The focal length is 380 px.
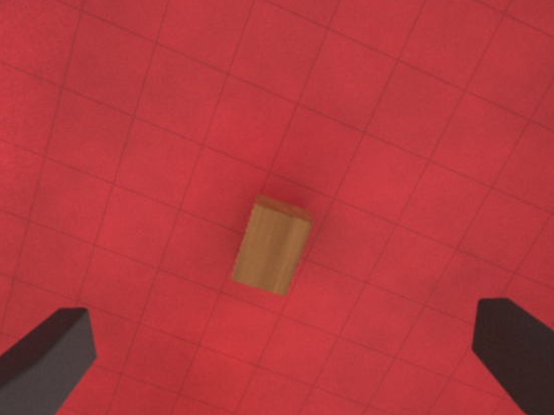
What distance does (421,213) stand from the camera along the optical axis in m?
0.221

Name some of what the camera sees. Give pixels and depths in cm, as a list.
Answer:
- block (272, 245): 19.6 cm

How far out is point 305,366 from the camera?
9.58 inches

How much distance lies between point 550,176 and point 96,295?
27.3 cm

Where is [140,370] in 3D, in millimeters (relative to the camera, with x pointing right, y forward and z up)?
(-88, 244, -105)

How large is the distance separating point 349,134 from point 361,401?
0.567ft

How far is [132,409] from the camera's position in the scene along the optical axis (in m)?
0.251

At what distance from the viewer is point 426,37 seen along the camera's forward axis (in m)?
0.200

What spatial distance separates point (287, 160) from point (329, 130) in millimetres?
28

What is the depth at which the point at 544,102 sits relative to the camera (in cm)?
20.7

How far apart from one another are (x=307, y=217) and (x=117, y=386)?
0.171 meters

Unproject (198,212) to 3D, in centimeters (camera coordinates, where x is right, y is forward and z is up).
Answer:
(-4.5, 22.0, -0.3)

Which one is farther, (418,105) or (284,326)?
(284,326)

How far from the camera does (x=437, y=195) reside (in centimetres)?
21.8

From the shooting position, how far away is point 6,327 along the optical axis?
0.777 ft

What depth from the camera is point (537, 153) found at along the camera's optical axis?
213 mm
